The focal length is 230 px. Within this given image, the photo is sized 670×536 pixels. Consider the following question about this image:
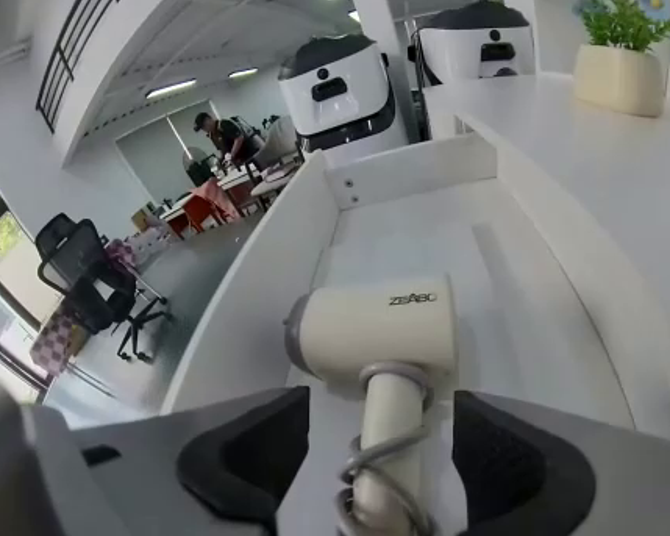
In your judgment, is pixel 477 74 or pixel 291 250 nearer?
pixel 291 250

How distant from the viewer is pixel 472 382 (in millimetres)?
141

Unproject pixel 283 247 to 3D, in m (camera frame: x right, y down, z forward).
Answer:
(-0.055, -0.021, 0.252)

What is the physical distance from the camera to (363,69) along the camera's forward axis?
916mm

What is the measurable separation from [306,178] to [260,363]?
249mm

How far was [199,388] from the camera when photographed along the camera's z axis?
5.22 inches

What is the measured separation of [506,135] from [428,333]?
0.180 m

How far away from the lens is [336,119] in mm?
1063

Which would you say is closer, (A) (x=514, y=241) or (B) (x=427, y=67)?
(A) (x=514, y=241)

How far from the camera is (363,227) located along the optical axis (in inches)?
14.29

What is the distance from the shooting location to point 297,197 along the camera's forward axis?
0.298 metres

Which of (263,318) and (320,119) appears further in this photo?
(320,119)

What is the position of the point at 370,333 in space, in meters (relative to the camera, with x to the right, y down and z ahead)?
(0.020, 0.038, 0.133)

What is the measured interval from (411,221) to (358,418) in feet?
0.873

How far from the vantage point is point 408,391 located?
0.116 metres

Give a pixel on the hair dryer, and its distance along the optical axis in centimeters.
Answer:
[369, 343], 13.3 centimeters

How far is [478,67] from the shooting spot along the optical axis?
72.9cm

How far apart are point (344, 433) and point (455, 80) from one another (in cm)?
126.7
